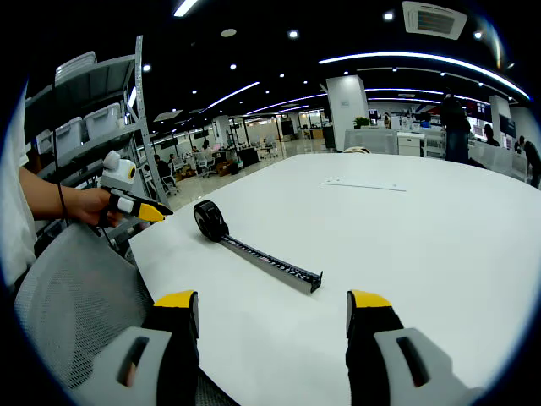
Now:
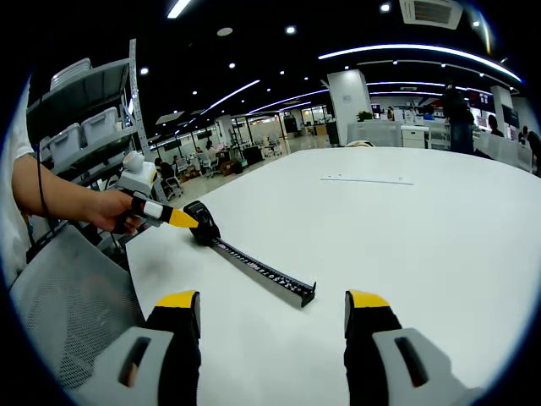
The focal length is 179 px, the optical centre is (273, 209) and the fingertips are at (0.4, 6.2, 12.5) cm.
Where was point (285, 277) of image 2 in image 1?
[294, 268]
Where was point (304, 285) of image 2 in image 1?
[312, 274]
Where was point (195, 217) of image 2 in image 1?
[207, 216]
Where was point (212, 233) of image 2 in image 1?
[222, 231]
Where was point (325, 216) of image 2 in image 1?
[326, 218]
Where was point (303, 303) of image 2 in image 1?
[312, 289]
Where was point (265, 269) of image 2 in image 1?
[276, 262]
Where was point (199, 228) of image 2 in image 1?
[210, 226]
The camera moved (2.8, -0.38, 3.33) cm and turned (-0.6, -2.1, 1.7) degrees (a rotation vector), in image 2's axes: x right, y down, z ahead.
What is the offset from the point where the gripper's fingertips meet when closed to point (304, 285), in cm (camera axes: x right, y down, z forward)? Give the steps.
Match in image 1: (312, 274)
Lens distortion: small
With the camera's turn undone = (312, 274) rotated by (0.6, 2.1, -1.7) degrees = (321, 271)
Parallax in x = 321 - 304 = 17 px
Pixels from centre = 321 - 273 = 48 px
Depth = (focal length * move right - pixels from centre * move ahead) / parallax = (179 * 2.8 - 48 * 3.33) / 17 = (501.2 - 159.84) / 17 = 341.36 / 17 = 20.1 cm
Right of the camera ≈ 3.8 cm
Down from the camera ≈ 9.2 cm
Offset = (right, down, depth) - fingertips = (3.8, 9.2, 20.1) - (0.4, 6.2, 12.5) = (3.4, 3.0, 7.6) cm
Between the fingers? no
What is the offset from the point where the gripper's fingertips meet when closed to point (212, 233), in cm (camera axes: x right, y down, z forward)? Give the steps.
Match in image 1: (222, 231)
Lens distortion: small
With the camera's turn undone = (222, 231) rotated by (0.6, 2.1, -1.7) degrees = (230, 230)
Parallax in x = 230 - 212 = 18 px
Pixels from centre = 230 - 273 = -43 px
Depth = (focal length * move right - pixels from centre * move ahead) / parallax = (179 * 2.8 - (-43) * 3.33) / 18 = (501.2 - (-143.19)) / 18 = 644.39 / 18 = 35.8 cm
Right of the camera ≈ -12.8 cm
Down from the camera ≈ 5.1 cm
Offset = (right, down, depth) - fingertips = (-12.8, 5.1, 35.8) - (0.4, 6.2, 12.5) = (-13.2, -1.1, 23.3) cm
Between the fingers? no
